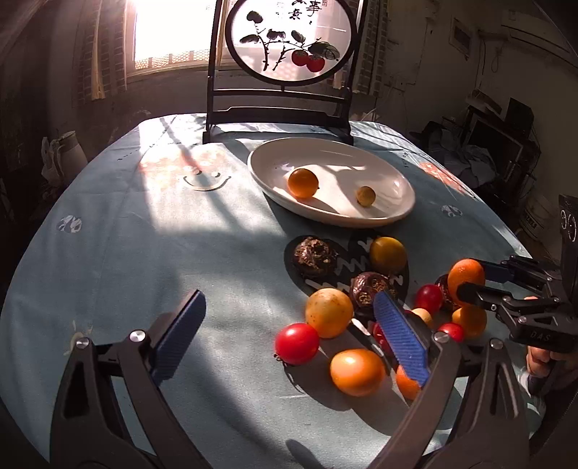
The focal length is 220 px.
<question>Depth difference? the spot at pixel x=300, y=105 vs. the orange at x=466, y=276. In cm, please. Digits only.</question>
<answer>88.7</answer>
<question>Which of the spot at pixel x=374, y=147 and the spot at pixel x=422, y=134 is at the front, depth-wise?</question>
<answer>spot at pixel x=374, y=147</answer>
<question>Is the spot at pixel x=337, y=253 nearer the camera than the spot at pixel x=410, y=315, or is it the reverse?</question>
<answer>spot at pixel x=410, y=315</answer>
